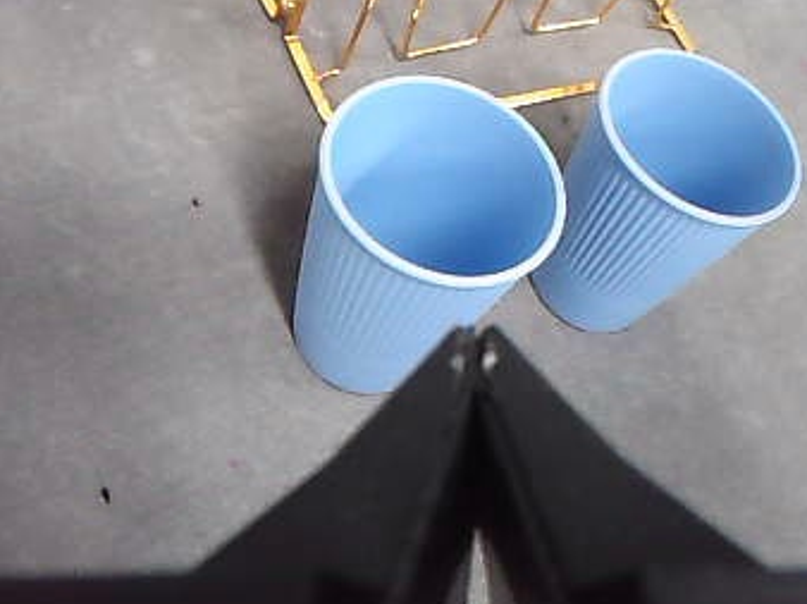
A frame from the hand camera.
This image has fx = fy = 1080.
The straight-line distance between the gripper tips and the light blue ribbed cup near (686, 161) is 33.9 centimeters.
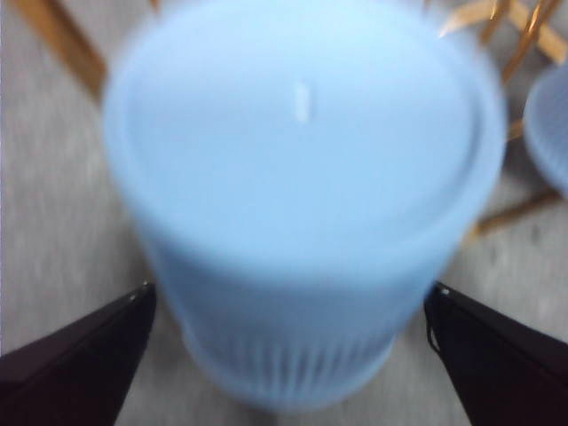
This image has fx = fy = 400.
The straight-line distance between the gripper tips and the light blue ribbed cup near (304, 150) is 8.0 centimeters.
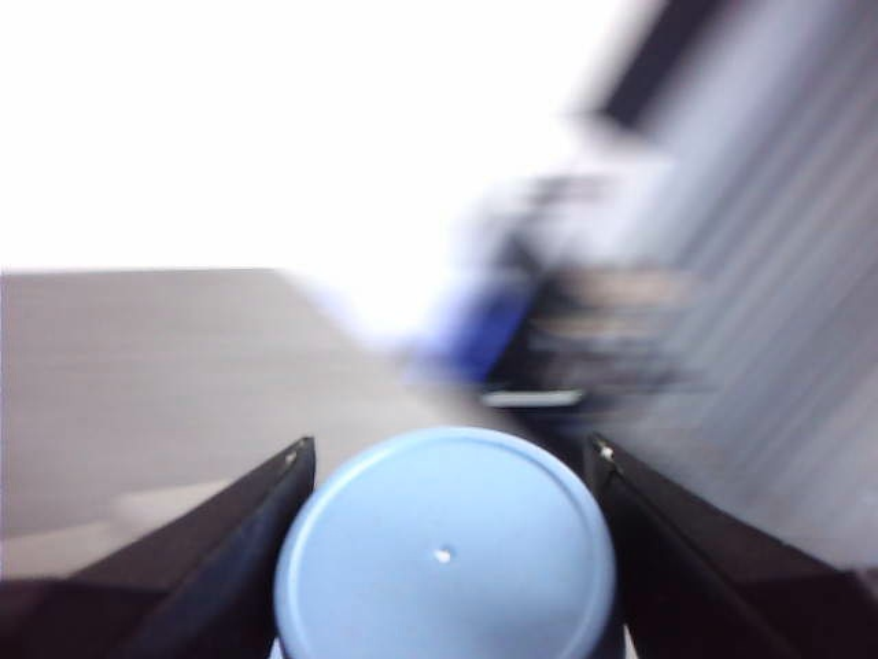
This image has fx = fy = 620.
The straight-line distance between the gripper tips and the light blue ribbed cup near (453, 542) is 3.5 centimeters.
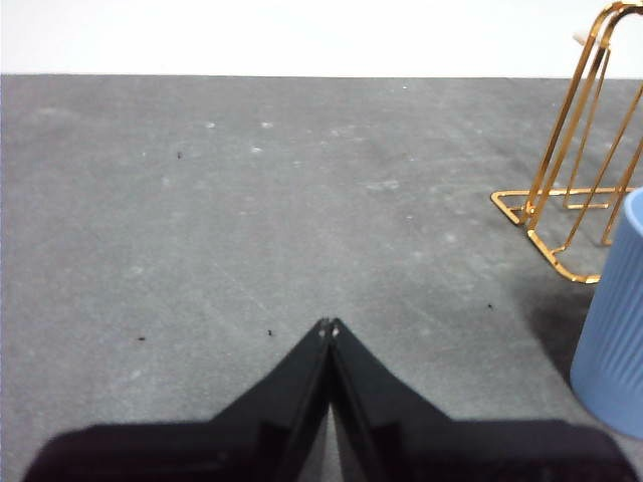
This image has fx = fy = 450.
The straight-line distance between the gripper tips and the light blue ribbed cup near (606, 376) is 16.6 centimeters.
